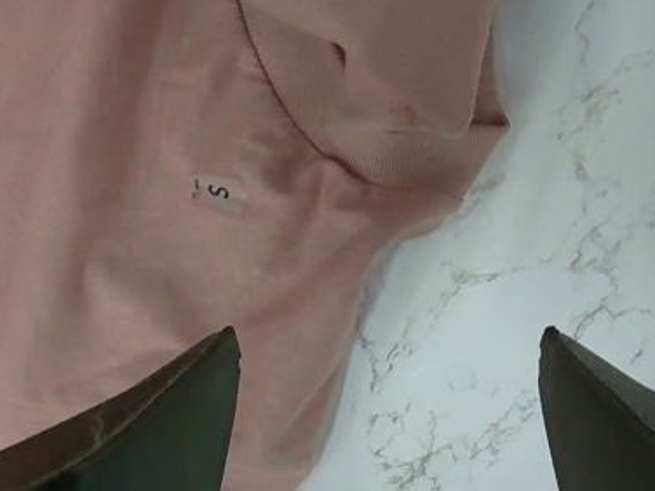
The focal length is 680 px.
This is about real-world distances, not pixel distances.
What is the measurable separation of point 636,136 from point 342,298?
0.356 ft

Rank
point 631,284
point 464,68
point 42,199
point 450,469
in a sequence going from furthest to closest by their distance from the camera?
point 450,469 → point 631,284 → point 42,199 → point 464,68

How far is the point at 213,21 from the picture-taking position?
20.0 cm

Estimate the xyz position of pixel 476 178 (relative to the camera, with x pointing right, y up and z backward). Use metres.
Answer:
(0.046, 0.021, -0.208)

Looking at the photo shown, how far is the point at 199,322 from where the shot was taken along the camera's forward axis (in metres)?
0.238

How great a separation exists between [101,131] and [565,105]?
14.1 centimetres

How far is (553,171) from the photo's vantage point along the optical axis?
0.716 ft

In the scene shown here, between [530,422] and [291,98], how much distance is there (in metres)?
0.153

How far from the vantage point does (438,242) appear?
0.230 metres

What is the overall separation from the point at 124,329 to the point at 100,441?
5.96 inches

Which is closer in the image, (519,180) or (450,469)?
(519,180)

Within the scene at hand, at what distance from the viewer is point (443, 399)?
255 millimetres

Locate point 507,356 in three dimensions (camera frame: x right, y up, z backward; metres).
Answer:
(0.067, -0.041, -0.246)

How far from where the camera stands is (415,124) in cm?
20.0

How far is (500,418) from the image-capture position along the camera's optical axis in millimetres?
258

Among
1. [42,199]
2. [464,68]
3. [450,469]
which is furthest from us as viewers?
[450,469]

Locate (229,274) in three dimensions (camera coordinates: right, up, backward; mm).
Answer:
(-32, -10, -230)

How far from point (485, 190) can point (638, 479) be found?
0.476 feet

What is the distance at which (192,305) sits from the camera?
0.235 m

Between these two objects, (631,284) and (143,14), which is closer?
(143,14)

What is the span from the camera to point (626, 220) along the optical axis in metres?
0.224
